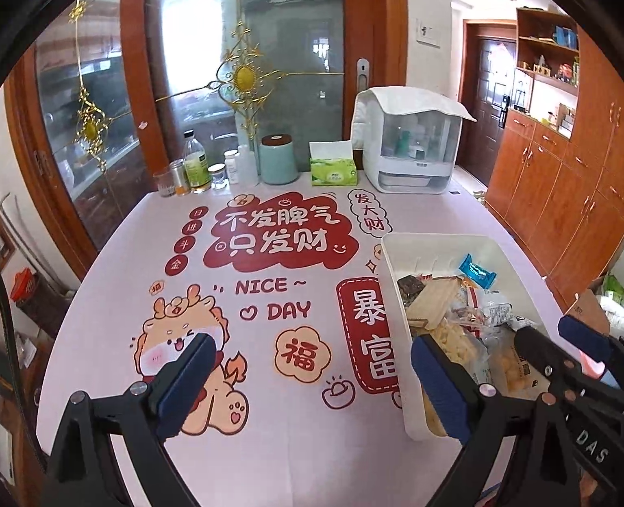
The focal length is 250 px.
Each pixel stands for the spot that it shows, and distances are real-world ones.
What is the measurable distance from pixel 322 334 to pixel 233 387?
15.2 cm

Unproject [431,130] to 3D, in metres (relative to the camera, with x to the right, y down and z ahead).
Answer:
(0.316, -0.332, 0.553)

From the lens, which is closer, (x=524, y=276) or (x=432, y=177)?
(x=524, y=276)

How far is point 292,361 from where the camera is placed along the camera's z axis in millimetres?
326

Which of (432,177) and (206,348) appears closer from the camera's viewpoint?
(206,348)

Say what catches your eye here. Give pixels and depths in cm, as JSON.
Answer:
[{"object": "green tissue box", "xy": [333, 171], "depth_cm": 66.9}, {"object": "teal canister", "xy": [278, 159], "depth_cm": 66.0}, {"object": "printed tablecloth", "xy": [272, 293], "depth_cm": 41.8}, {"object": "white covered cabinet", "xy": [410, 142], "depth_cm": 57.6}]

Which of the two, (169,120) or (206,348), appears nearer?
(206,348)

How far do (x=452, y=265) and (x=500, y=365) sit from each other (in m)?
0.231

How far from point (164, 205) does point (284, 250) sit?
1.512 ft

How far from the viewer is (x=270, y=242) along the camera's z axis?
1.708 feet

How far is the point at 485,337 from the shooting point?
0.275m

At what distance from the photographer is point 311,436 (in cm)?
24.6

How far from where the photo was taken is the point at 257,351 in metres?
0.336

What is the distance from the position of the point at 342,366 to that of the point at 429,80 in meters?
0.826

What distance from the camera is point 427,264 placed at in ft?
1.417

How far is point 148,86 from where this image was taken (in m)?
0.519

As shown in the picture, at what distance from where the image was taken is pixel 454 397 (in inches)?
2.55

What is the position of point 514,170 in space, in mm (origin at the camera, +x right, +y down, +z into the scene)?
(1679, -724, 1488)
